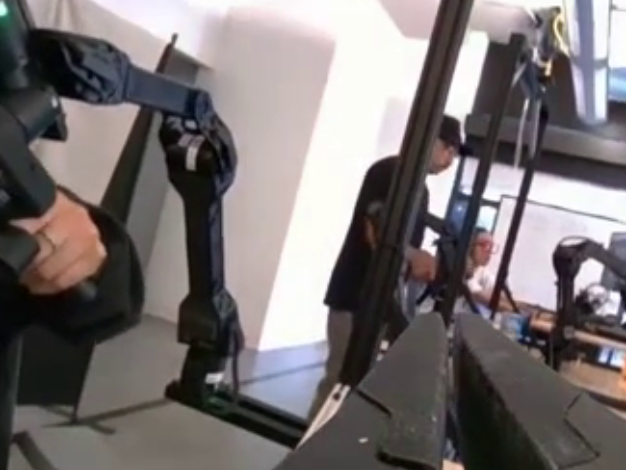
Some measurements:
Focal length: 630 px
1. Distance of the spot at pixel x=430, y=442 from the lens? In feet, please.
0.2
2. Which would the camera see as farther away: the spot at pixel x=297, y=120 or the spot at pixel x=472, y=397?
spot at pixel x=297, y=120
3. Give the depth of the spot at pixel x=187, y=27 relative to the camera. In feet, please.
13.9
